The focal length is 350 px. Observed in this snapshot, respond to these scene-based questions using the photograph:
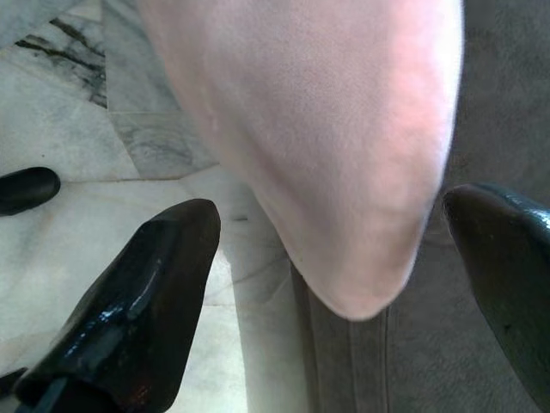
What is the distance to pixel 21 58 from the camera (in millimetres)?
667

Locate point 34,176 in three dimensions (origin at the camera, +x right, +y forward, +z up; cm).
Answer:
(-42.2, 61.0, 4.2)

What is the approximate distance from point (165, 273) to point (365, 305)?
6.9 cm

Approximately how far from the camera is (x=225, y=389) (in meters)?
0.657

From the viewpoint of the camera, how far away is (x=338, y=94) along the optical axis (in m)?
0.086

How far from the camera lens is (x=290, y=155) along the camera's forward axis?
10.3 cm

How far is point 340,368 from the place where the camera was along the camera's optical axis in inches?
14.52

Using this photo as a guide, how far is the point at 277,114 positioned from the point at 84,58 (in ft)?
2.487

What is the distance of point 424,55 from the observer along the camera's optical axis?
0.267 ft

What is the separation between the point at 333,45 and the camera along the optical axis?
87 mm

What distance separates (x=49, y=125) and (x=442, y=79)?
74.6cm

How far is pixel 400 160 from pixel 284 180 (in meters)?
0.037

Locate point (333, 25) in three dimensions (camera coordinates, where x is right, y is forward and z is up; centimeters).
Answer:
(1.4, 8.6, 4.3)

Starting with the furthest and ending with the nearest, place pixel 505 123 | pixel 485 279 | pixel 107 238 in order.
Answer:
pixel 107 238
pixel 505 123
pixel 485 279

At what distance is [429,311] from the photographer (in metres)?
0.314

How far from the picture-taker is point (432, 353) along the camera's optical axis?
30.8cm

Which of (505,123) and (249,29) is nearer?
(249,29)

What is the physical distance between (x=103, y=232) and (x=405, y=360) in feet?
1.807

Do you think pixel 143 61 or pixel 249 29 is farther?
pixel 143 61

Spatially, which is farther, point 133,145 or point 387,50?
point 133,145

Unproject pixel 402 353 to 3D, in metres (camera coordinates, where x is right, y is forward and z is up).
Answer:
(0.115, 0.316, -0.138)

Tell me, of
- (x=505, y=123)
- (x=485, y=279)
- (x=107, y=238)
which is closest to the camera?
(x=485, y=279)

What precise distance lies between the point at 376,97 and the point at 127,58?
0.773 m
